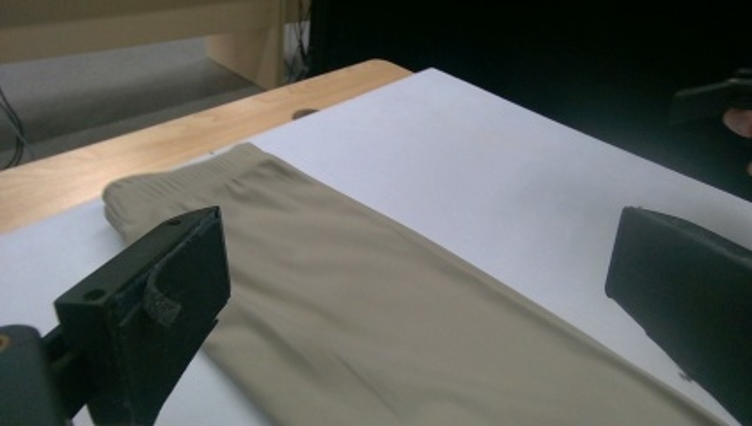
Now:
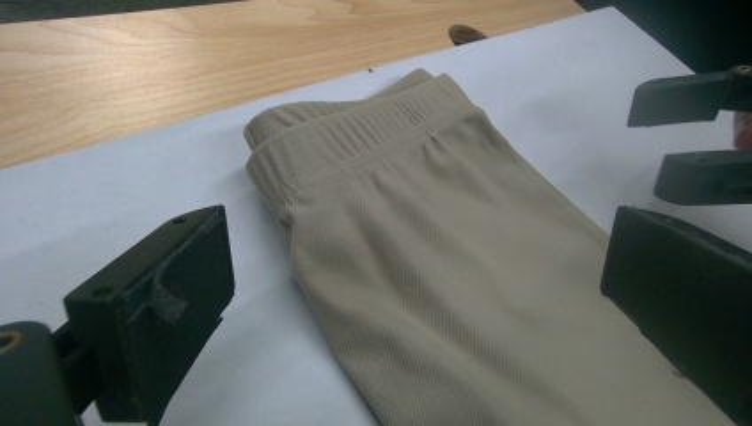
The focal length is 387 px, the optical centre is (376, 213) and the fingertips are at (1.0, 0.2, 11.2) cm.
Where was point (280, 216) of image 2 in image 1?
[120, 234]
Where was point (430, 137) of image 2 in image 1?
[231, 179]
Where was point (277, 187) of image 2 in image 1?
[117, 219]
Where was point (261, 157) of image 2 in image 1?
[107, 206]
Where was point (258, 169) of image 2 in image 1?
[110, 215]
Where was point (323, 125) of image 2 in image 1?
[144, 183]
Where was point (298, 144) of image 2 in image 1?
[126, 195]
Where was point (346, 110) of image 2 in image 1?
[165, 174]
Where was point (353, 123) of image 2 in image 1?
[167, 179]
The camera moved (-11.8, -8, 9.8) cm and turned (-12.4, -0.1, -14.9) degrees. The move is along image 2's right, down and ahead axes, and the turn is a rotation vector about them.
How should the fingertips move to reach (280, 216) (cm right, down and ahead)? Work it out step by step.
Same point in image 1: (120, 234)
Lens distortion: small
With the camera's turn undone = (120, 234) rotated by (12.4, 0.1, 14.9) degrees = (127, 82)
Disparity in x = 127 - 280 = -153 px
Pixels from centre = 127 - 376 = -249 px
Depth = (focal length * move right - pixels from centre * move ahead) / disparity = (387 * (-11.8) - (-249) * 9.8) / (-153) = (-4566.6 - (-2440.2)) / (-153) = -2126.4 / (-153) = 13.9 cm
Right of the camera = (x - centre x) * depth / focal length = (280 - 376) * 13.9 / 387 = -3.4 cm
Down from the camera = (y - centre y) * depth / focal length = (216 - 213) * 13.9 / 387 = 0.1 cm
Offset = (right, down, depth) - fingertips = (-3.4, 0.1, 13.9) - (1.0, 0.2, 11.2) = (-4.4, -0.1, 2.7) cm
Would the fingertips close on that exact spot? no
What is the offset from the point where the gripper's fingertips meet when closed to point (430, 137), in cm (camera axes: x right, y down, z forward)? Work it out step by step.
Same point in image 1: (231, 179)
Lens distortion: small
With the camera's turn undone = (231, 179) rotated by (12.4, 0.1, 14.9) degrees = (249, 54)
Disparity in x = 249 - 430 = -181 px
Pixels from centre = 249 - 376 = -127 px
Depth = (focal length * move right - pixels from centre * move ahead) / disparity = (387 * (-11.8) - (-127) * 9.8) / (-181) = (-4566.6 - (-1244.6)) / (-181) = -3322 / (-181) = 18.4 cm
Right of the camera = (x - centre x) * depth / focal length = (430 - 376) * 18.4 / 387 = 2.6 cm
Down from the camera = (y - centre y) * depth / focal length = (137 - 213) * 18.4 / 387 = -3.6 cm
Offset = (right, down, depth) - fingertips = (2.6, -3.6, 18.4) - (1.0, 0.2, 11.2) = (1.6, -3.8, 7.2) cm
Would the fingertips close on that exact spot? no
